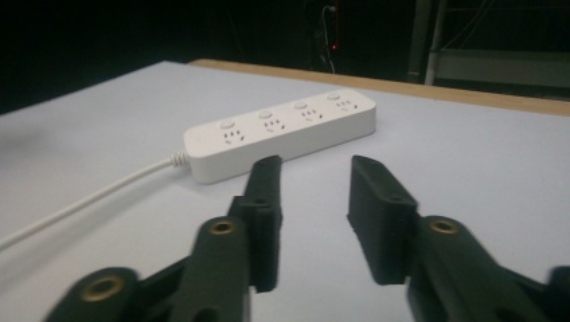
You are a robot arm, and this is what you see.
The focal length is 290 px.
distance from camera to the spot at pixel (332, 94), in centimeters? 34.5 cm
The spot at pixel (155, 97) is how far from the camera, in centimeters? 49.9 cm
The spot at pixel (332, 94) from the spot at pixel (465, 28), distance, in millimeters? 1814 mm
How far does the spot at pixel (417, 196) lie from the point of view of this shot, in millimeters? 235 mm
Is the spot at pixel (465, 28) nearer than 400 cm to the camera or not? yes
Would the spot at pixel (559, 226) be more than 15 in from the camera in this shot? no
